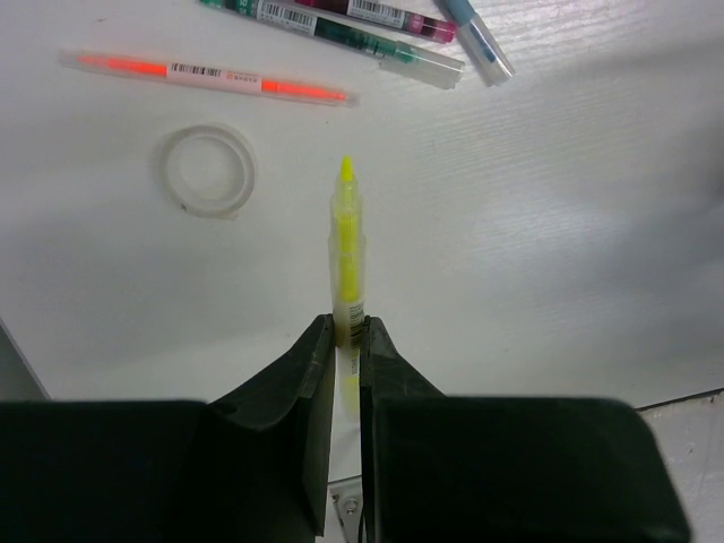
Relative to the camera, the loose pens at [373, 43] sits at a depth of 23.3 cm.
Measured from the camera, the closer of the surface at [276, 304] and the surface at [119, 182] is the surface at [119, 182].
The segment joining the surface at [276, 304] and the loose pens at [373, 43] has a length of 16.7 cm.
